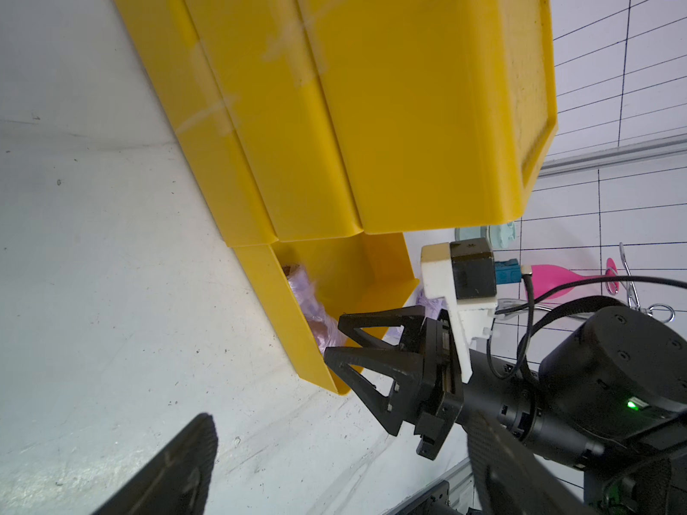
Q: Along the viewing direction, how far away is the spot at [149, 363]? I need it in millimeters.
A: 206 mm
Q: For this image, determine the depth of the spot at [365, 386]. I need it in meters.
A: 0.237 m
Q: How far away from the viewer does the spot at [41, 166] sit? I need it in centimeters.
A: 16.5 cm
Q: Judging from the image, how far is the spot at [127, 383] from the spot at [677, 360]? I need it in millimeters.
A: 341 mm
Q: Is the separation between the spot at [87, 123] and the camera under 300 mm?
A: yes
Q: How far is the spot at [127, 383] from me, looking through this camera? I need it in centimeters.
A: 19.6 cm
